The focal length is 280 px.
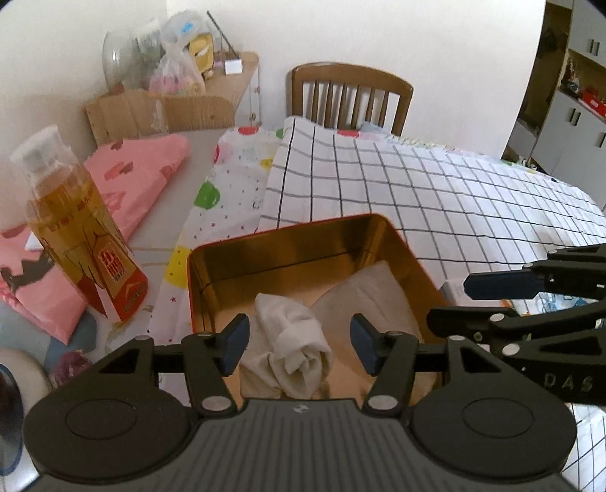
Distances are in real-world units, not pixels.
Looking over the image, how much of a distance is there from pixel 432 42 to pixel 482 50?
0.853 ft

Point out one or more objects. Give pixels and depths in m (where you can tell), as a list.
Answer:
- gold-lined tin (265, 246): 0.249 m
- grid-patterned sheet (436, 197): 0.391 m
- pink cloth (129, 182): 0.353 m
- rolled white cloth (294, 343)
- flat folded cloth (373, 295): 0.233 m
- chair (350, 95): 0.984 m

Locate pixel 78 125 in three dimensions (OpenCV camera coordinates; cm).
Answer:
(-48.4, -27.6, 43.0)

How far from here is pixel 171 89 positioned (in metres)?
0.481

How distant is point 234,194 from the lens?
0.371 m

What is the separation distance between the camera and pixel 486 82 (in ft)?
3.021

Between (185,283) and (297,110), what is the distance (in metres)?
0.968

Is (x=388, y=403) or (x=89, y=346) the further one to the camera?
(x=89, y=346)

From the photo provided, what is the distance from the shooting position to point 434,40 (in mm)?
815

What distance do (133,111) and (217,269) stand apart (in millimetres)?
446

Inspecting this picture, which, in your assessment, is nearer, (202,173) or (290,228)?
(290,228)

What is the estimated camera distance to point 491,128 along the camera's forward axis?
1.102 meters

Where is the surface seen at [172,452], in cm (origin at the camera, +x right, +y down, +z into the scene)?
(-2.5, 3.9, 4.0)

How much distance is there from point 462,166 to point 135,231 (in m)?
0.561

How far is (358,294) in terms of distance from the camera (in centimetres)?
23.6

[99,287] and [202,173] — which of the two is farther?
[202,173]

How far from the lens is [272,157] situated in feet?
1.411

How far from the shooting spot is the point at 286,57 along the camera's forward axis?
911mm
